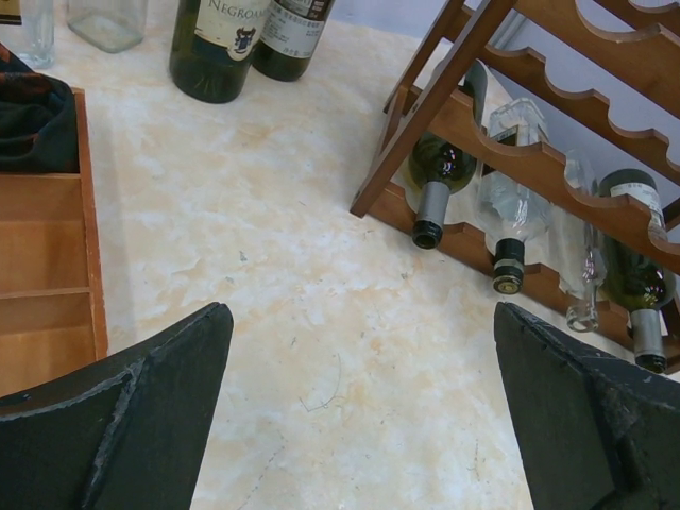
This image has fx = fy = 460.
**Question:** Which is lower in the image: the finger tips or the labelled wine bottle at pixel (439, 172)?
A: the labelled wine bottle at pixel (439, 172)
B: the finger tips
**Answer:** B: the finger tips

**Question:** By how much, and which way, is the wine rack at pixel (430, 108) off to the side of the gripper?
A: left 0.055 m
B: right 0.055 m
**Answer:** B: right 0.055 m

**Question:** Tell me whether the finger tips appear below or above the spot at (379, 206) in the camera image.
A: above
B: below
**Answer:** B: below

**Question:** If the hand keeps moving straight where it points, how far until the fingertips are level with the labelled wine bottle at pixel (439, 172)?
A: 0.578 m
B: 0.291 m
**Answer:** B: 0.291 m

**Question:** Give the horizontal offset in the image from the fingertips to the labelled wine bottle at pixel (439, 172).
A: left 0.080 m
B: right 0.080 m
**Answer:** B: right 0.080 m

